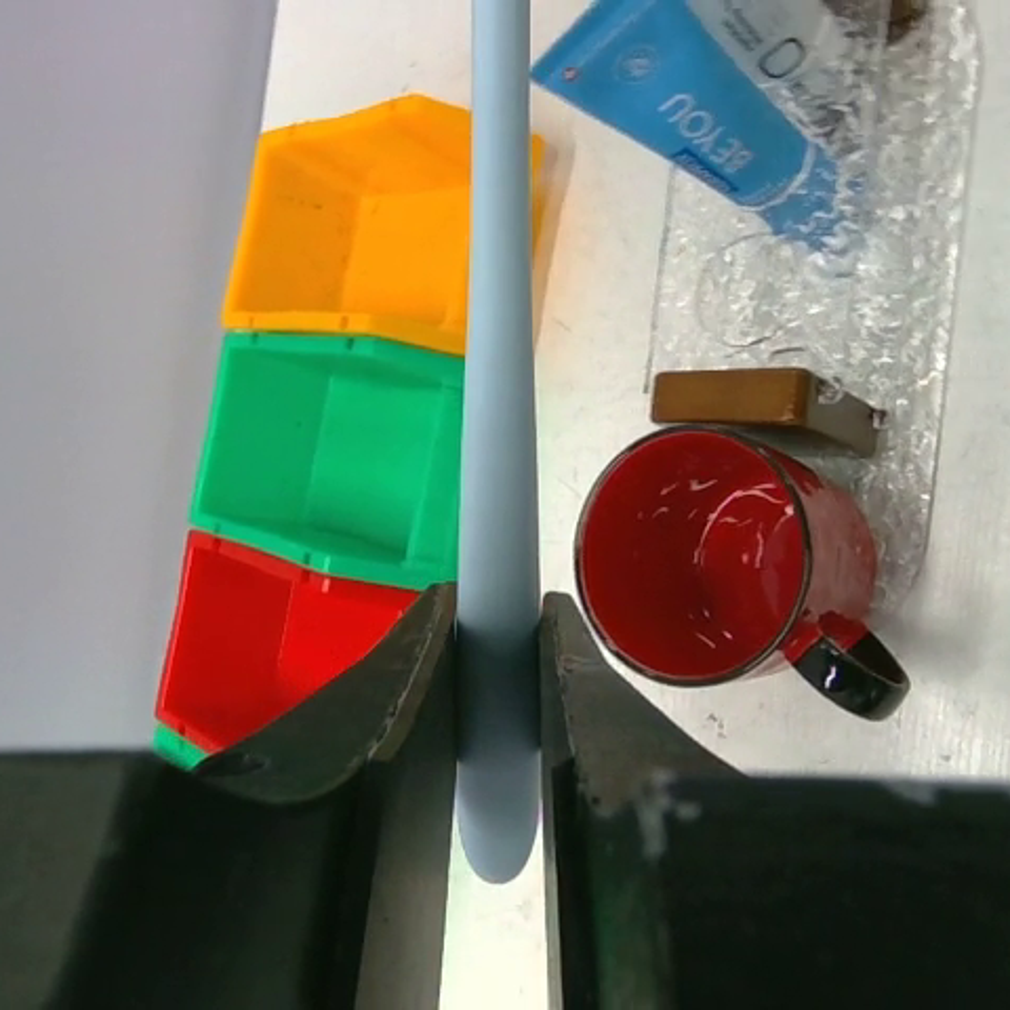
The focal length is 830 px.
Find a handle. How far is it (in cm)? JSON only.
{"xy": [838, 653], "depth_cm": 25.2}
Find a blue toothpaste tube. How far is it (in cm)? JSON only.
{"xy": [726, 85], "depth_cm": 25.0}
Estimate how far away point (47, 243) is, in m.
0.566
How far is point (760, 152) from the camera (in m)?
0.274
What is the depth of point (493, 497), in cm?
11.7
